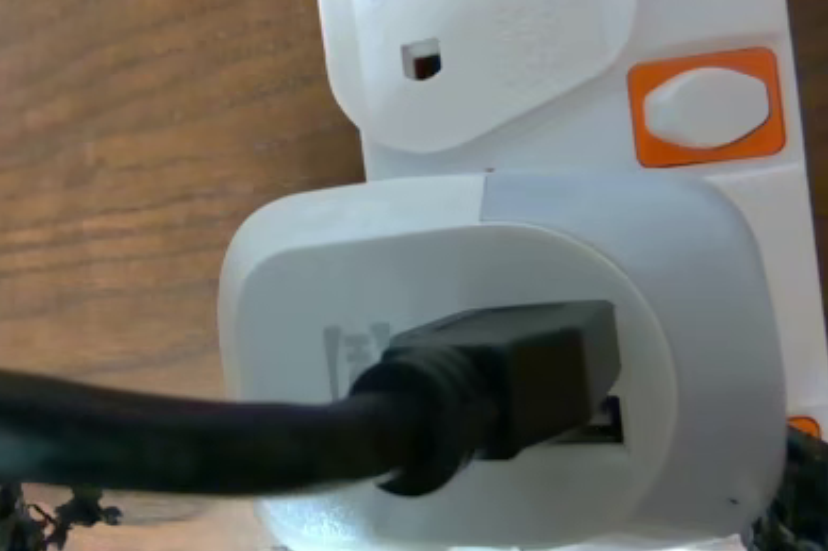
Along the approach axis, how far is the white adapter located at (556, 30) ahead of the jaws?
3.4 cm.
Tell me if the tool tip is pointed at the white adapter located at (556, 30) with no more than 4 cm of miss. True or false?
False.
